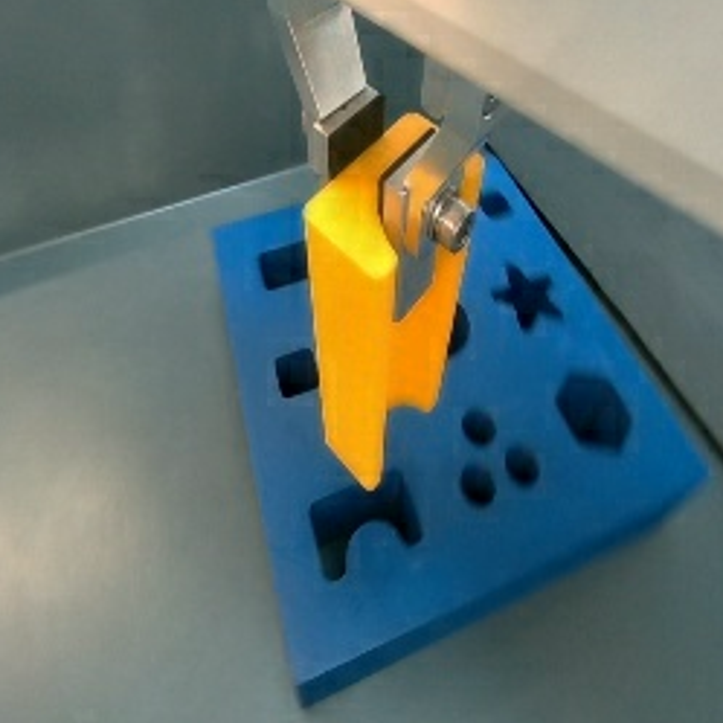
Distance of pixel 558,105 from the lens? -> 7.0 centimetres
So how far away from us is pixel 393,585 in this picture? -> 21.0 centimetres
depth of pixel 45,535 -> 26.1 centimetres
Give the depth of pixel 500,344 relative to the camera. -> 27.9 centimetres
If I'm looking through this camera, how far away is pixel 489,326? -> 28.5 centimetres
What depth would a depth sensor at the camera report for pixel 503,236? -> 32.5 centimetres
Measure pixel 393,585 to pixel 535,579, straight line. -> 7.9 centimetres
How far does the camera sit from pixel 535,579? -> 23.4 centimetres
